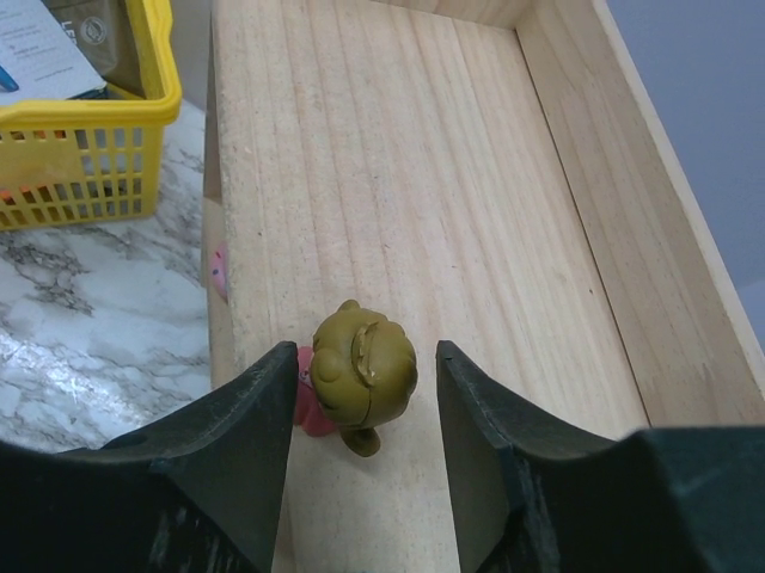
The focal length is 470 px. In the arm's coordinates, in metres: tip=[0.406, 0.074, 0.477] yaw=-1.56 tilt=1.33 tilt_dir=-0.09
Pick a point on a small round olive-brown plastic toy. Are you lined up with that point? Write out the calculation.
Small round olive-brown plastic toy: at (365, 361)
Going straight down, the gripper lands at: (366, 350)
Gap right in the picture ≈ -0.006 m
Gap up in the picture ≈ -0.009 m
Picture right, in the arm's axes = (cos(yaw), sin(yaw)) = (cos(-1.56), sin(-1.56)) = (0.011, -1.000)
Picture up, in the arm's axes = (-sin(yaw), cos(yaw)) = (1.000, 0.011)
Move = gap right * picture right + gap up * picture up = -0.006 * (0.011, -1.000) + (-0.009) * (1.000, 0.011) = (-0.009, 0.006) m
Goal = tip + move = (0.406, 0.074) + (-0.009, 0.006) = (0.397, 0.080) m
Distance to move = sqrt((-0.009)^2 + 0.006^2) = 0.011 m
Lined up (within 0.02 m)? 0.011 < 0.02, so yes
